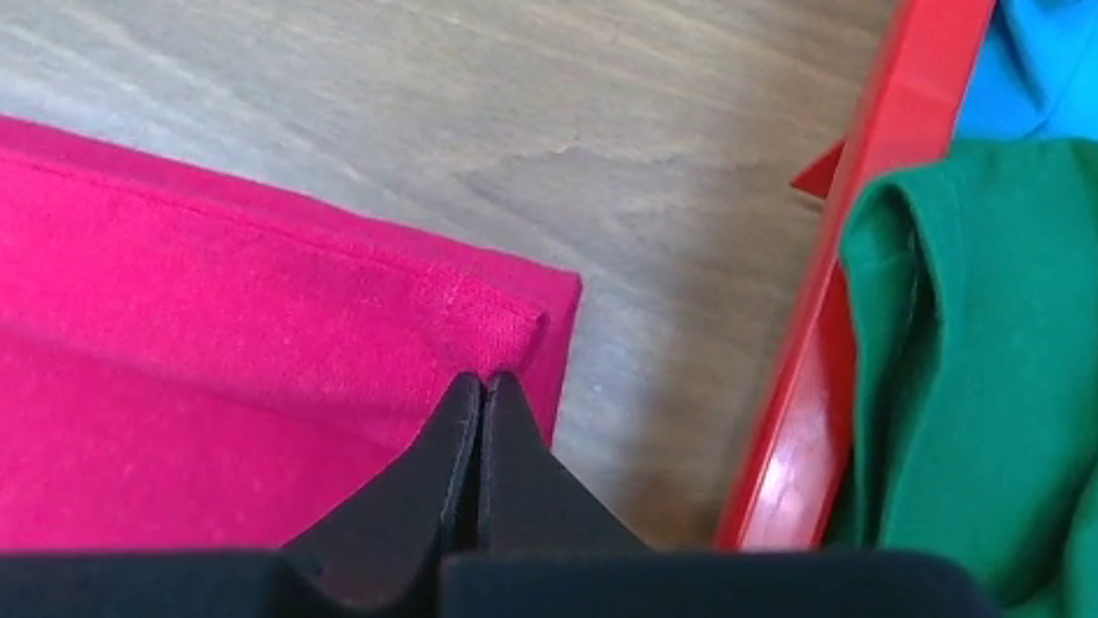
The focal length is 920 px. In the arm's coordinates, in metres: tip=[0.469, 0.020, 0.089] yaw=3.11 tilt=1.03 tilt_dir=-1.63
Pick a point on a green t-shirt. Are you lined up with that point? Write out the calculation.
Green t-shirt: at (1059, 326)
Spot straight below the gripper: (485, 404)
Gap right in the image ≈ 0.111 m
Gap up in the image ≈ 0.013 m
Image right, in the arm's axes = (cos(yaw), sin(yaw)) = (cos(3.11), sin(3.11)) = (-1.000, 0.032)
Image up, in the arm's axes = (-sin(yaw), cos(yaw)) = (-0.032, -1.000)
Move = gap right × image right + gap up × image up = 0.111 × (-1.000, 0.032) + 0.013 × (-0.032, -1.000) = (-0.111, -0.009) m
Target = tip + move = (0.469, 0.020) + (-0.111, -0.009) = (0.358, 0.011) m
Distance to move = √((-0.111)² + (-0.009)²) = 0.111 m
Lined up (within 0.02 m)? 0.111 ≥ 0.02, so no
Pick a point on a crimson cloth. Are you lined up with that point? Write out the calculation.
Crimson cloth: at (54, 340)
Spot straight below the gripper: (485, 404)
Gap right in the image ≈ -0.099 m
Gap up in the image ≈ 0.015 m
Image right, in the arm's axes = (cos(yaw), sin(yaw)) = (cos(3.11), sin(3.11)) = (-1.000, 0.032)
Image up, in the arm's axes = (-sin(yaw), cos(yaw)) = (-0.032, -1.000)
Move = gap right × image right + gap up × image up = -0.099 × (-1.000, 0.032) + 0.015 × (-0.032, -1.000) = (0.099, -0.018) m
Target = tip + move = (0.469, 0.020) + (0.099, -0.018) = (0.568, 0.002) m
Distance to move = √(0.099² + (-0.018)²) = 0.101 m
Lined up (within 0.02 m)? 0.101 ≥ 0.02, so no
